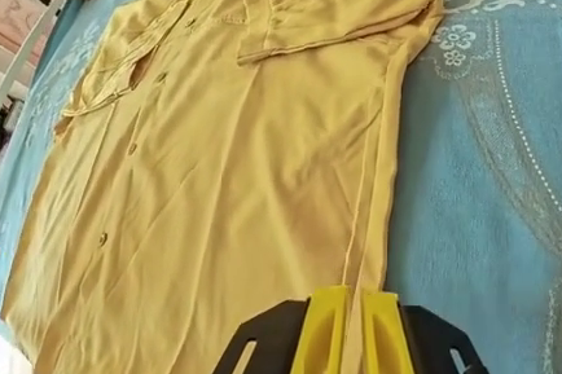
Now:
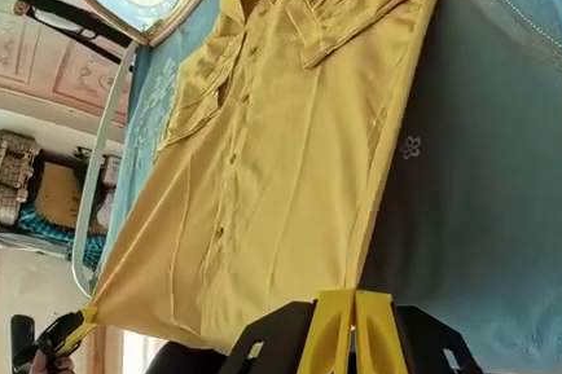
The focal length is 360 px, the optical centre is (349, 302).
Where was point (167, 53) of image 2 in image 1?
[95, 12]
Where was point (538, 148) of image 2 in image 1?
[496, 355]
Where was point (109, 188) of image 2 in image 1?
[7, 136]
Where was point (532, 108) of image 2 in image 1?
[505, 295]
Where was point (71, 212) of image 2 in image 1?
out of view
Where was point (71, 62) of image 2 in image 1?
out of view
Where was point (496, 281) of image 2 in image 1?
out of view
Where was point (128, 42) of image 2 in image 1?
out of view
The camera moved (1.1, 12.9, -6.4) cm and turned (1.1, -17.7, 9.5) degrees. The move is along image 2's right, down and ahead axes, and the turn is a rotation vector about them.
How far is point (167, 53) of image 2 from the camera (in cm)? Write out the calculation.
In image 1: (95, 12)
Lens distortion: too large to triangulate
Depth ≈ 84.6 cm
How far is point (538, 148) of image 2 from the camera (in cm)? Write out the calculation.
In image 1: (496, 355)
Lens distortion: too large to triangulate
Depth ≈ 23.1 cm
